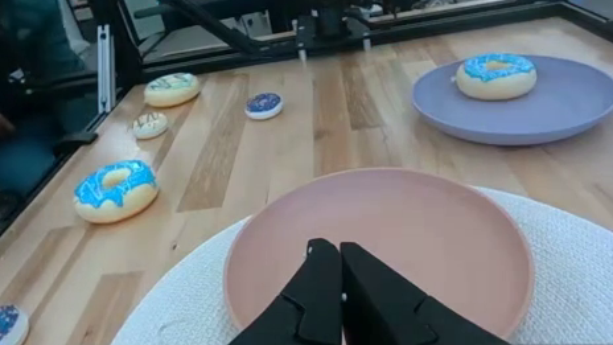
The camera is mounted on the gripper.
jaw tip to the mini blue sprinkled donut @ [497, 76] distance ... 43 cm
the plate @ [570, 101] distance from fingertips ... 44 cm
